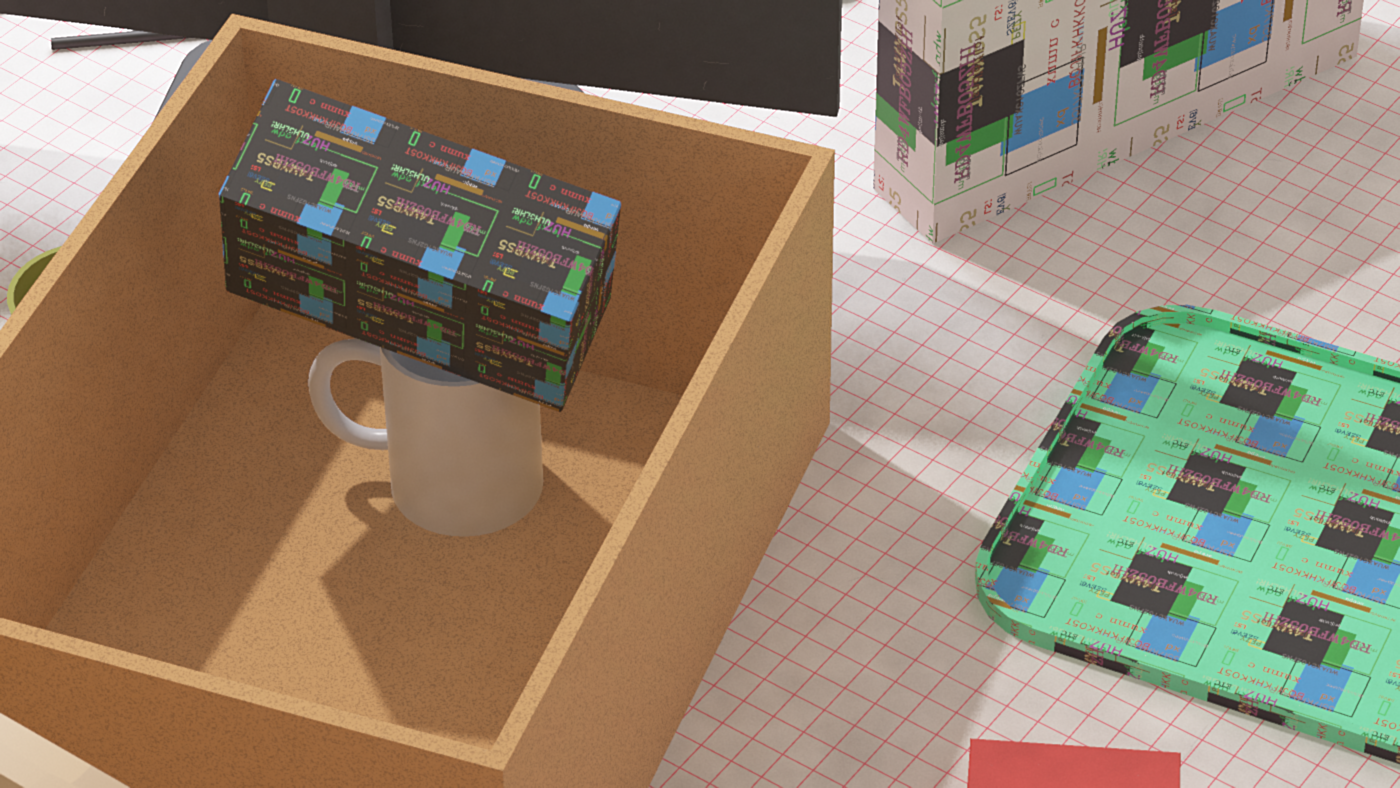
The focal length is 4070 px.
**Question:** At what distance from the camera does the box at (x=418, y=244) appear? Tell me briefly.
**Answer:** Depth: 1.76 m.

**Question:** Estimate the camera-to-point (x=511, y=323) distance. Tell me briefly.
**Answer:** Approximately 1.77 m.

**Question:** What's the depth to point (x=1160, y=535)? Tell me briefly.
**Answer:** Its depth is about 1.90 m.

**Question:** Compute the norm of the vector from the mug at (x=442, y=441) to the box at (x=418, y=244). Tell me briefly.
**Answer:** Straight line: 0.13 m.

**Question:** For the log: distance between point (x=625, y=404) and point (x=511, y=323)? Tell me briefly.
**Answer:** ~0.20 m

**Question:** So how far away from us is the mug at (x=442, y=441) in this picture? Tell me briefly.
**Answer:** 1.86 m, roughly.

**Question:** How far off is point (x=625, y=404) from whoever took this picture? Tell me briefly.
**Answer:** 1.97 m or so.

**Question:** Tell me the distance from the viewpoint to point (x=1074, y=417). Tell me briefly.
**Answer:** About 1.96 m from the camera.

